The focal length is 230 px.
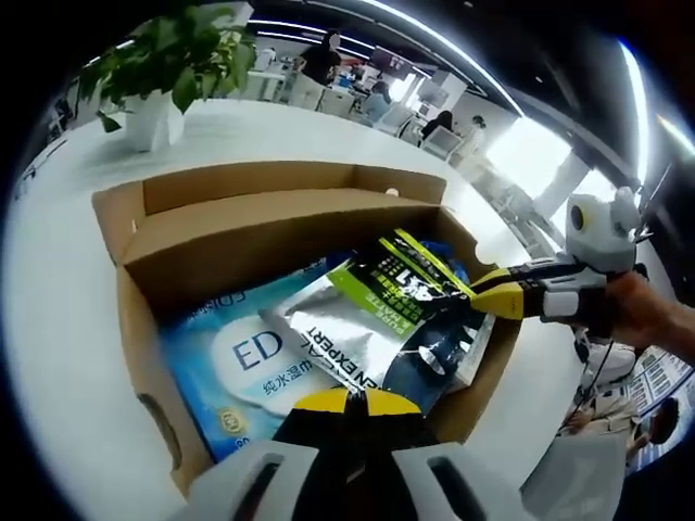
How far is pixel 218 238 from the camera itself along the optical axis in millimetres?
102

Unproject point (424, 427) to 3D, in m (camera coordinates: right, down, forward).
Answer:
(0.025, 0.054, 0.071)

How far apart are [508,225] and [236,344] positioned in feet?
9.713

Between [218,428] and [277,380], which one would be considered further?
[277,380]

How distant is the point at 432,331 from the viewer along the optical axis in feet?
0.483

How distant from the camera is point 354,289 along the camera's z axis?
0.157m

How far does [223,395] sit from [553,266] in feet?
0.914

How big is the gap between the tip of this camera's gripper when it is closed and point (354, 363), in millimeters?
5

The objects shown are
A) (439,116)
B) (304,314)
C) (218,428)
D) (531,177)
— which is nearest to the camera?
(218,428)

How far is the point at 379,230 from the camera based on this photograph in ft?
0.663

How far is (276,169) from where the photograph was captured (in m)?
0.241

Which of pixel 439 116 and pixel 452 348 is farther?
pixel 439 116

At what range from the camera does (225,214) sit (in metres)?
0.134

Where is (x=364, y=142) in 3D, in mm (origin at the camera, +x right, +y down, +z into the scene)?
(21, -432, 617)

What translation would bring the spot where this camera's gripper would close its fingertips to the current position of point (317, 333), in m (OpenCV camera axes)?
(-0.021, -0.020, 0.005)

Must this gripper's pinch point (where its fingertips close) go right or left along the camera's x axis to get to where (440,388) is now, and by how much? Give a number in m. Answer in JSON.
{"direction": "right", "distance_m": 0.053}

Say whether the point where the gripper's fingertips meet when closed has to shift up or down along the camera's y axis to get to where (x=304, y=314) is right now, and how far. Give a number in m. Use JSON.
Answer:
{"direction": "up", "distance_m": 0.031}

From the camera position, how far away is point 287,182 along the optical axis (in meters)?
0.259

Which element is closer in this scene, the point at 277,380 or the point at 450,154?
the point at 277,380

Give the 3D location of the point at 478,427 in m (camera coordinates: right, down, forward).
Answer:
(0.131, 0.158, 0.187)

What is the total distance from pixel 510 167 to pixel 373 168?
4.675m

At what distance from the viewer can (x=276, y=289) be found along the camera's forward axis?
15.2cm

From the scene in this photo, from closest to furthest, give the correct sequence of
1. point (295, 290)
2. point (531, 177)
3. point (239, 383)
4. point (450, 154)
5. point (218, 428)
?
point (218, 428) → point (239, 383) → point (295, 290) → point (450, 154) → point (531, 177)

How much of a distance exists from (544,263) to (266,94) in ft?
11.170

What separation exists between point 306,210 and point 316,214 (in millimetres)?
13

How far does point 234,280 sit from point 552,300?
23.2cm

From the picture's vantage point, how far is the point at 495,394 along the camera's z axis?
223 millimetres
